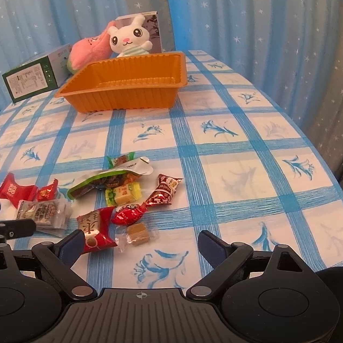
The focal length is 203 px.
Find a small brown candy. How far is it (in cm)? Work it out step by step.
Location: (139, 234)
Edges: (126, 238), (148, 230)
Size in pixels = √((148 − 126)² + (238 − 230)²) = 23 px
Real size ≈ 2.5 cm
Distance = focal length × real size ÷ size in pixels = 203 × 2.5 ÷ 23 = 22.1 cm
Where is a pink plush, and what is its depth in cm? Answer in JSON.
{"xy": [90, 51], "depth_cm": 55.3}
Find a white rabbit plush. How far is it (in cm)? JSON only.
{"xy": [128, 37], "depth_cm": 46.6}
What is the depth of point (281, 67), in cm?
62.2
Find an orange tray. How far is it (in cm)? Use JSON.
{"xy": [125, 91], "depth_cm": 34.9}
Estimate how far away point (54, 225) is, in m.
0.22
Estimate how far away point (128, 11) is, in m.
0.58
